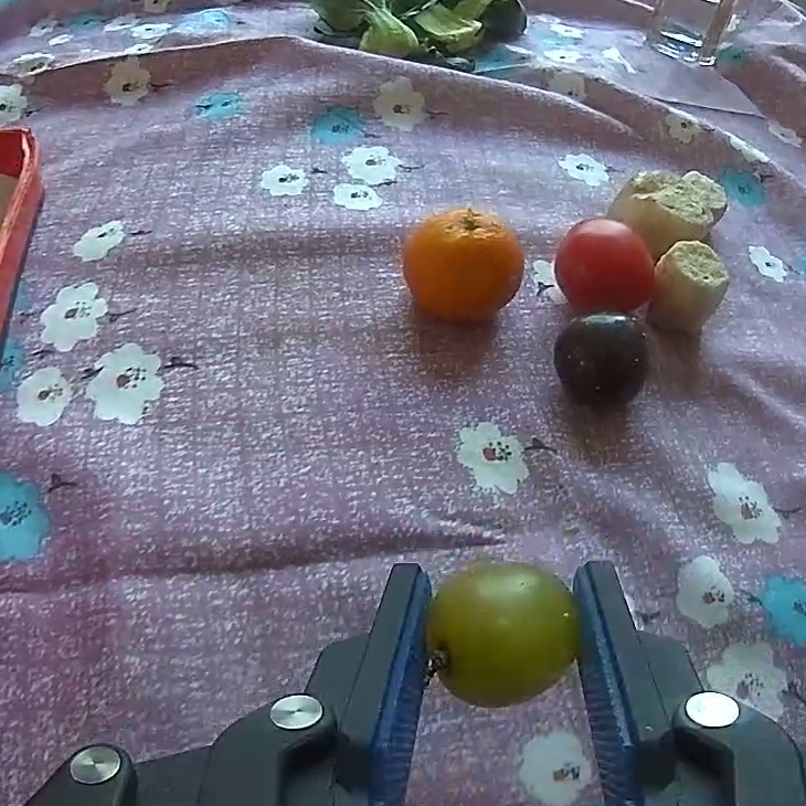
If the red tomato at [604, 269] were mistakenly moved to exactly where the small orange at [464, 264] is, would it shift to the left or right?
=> left
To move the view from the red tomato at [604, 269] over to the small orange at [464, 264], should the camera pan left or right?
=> left
